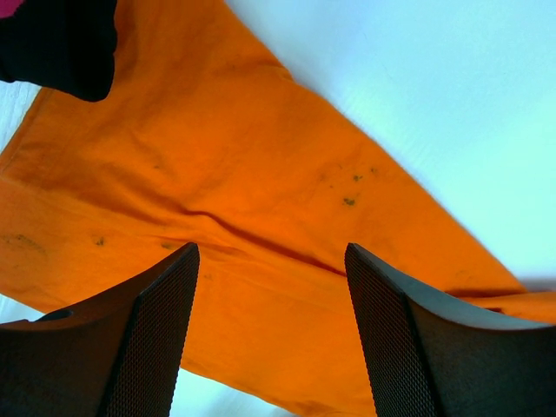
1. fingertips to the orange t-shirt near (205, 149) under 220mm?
yes
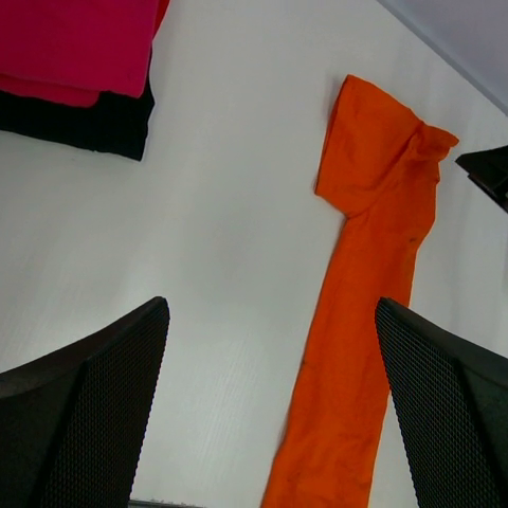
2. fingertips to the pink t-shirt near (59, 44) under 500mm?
yes
